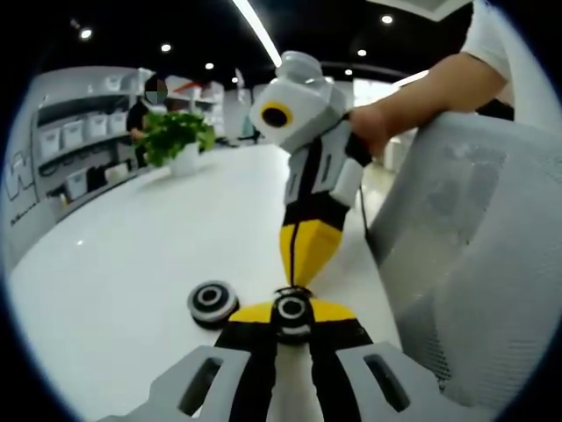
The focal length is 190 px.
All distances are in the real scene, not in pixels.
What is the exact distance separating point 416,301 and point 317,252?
11.2 centimetres

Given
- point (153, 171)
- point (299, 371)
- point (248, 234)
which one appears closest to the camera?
point (299, 371)

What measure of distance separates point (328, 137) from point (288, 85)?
0.055 meters

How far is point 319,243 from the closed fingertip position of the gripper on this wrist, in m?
0.046

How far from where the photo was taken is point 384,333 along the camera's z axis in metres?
0.109

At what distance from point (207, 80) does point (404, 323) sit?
16.656 feet

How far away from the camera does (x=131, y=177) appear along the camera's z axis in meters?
1.679

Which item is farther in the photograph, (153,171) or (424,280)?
(153,171)

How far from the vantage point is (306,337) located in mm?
108

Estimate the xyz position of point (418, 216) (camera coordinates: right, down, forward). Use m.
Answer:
(0.144, 0.001, 0.168)

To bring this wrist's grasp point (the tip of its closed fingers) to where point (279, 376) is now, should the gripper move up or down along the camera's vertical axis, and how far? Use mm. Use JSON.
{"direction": "down", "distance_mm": 47}

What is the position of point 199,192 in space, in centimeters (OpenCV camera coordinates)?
(-22.6, -6.0, 44.6)

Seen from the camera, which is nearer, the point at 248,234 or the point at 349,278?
the point at 349,278

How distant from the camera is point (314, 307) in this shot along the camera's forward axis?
101mm

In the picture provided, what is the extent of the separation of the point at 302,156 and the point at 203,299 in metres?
0.151

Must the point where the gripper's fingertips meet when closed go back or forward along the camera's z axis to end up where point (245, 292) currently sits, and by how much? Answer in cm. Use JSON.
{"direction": "forward", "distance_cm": 4.5}

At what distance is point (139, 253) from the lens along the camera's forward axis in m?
0.211

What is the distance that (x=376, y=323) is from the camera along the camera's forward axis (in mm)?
119

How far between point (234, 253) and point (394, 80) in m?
5.913

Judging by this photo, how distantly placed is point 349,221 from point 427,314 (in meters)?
0.182

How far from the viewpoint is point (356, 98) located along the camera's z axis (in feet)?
13.630

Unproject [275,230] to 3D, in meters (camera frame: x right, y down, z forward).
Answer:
(-0.016, 0.021, 0.260)

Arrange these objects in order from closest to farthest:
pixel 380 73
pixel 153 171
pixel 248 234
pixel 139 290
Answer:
1. pixel 139 290
2. pixel 248 234
3. pixel 153 171
4. pixel 380 73

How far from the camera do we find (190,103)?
8.547 ft

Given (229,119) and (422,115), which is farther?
(229,119)

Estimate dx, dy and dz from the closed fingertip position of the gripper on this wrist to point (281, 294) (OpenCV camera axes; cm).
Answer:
(-0.8, 0.2, 2.1)

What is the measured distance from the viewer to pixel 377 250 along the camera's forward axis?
21.9cm
